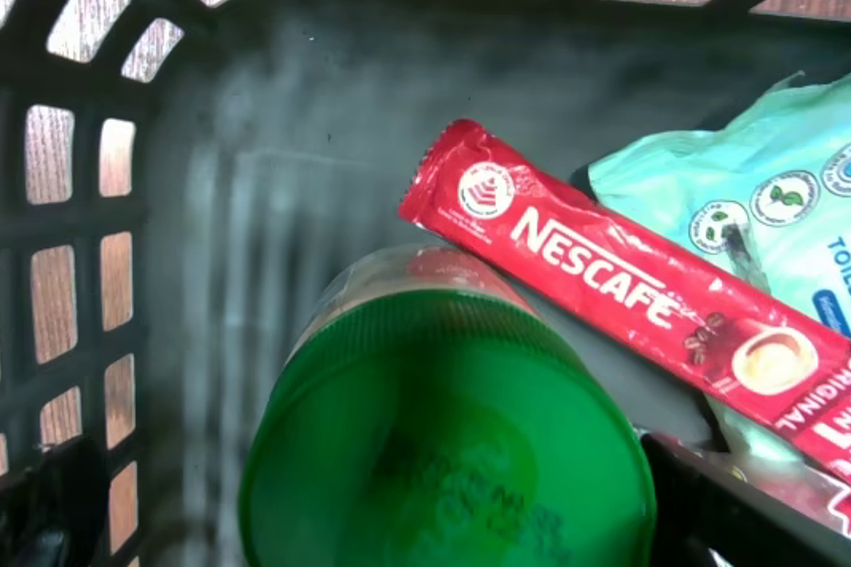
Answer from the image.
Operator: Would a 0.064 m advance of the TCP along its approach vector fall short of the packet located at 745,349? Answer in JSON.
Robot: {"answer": false}
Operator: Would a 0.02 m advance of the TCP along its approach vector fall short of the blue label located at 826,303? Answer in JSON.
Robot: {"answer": true}
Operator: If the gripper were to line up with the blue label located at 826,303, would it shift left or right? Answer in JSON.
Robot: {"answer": "right"}
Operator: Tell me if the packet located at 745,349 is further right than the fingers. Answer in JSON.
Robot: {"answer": true}
